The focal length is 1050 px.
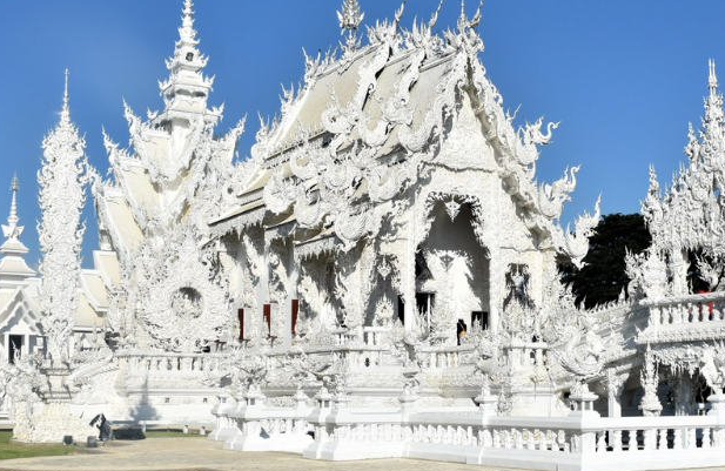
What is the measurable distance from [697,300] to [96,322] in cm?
2837

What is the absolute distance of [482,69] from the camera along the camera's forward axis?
29726 millimetres

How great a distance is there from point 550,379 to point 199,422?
1167 centimetres

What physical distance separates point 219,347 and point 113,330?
142 inches

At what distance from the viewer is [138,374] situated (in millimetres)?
31491

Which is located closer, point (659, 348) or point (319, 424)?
point (319, 424)

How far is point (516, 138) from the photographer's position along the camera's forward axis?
3022cm

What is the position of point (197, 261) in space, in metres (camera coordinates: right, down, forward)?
(-5.23, 0.83, 33.70)

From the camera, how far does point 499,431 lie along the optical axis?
15.7m

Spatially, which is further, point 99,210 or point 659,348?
point 99,210

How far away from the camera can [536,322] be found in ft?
85.7

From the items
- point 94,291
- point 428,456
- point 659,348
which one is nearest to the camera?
point 428,456

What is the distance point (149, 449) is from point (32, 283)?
44143 millimetres

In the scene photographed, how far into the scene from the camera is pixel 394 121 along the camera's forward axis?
28.9 m

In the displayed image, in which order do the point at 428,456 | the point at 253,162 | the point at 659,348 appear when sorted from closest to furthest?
the point at 428,456 → the point at 659,348 → the point at 253,162

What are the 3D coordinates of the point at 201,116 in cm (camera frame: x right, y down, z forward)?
(-657, -486, 4342)

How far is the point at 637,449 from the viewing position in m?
14.0

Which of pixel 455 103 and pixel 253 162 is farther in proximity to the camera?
pixel 253 162

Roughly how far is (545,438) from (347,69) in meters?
24.6

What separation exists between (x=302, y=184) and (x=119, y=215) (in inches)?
518

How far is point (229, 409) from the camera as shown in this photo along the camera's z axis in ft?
74.5

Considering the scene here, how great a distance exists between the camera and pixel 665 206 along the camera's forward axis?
41389 millimetres

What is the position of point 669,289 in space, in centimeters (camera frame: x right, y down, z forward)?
(882, 155, 2960)
